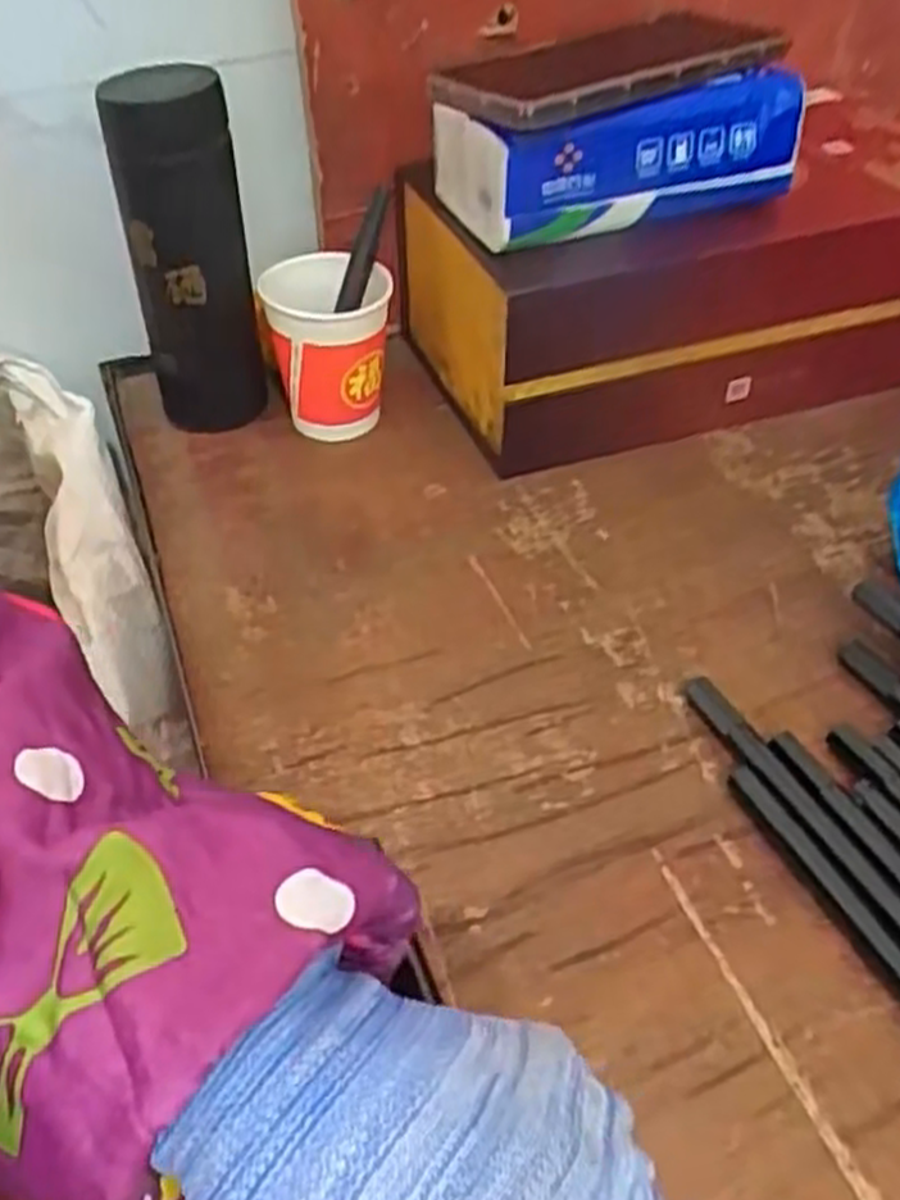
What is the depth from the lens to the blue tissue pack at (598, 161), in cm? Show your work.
Edges: (435, 182), (800, 140)
True size across the line of sight ≈ 18.8 cm
Apparent size = √((800 − 435)² + (182 − 140)²) = 367 px
Focal length ≈ 1000 px
Distance = focal length × true size / apparent size = 1000 × 18.8 / 367 = 51.2 cm
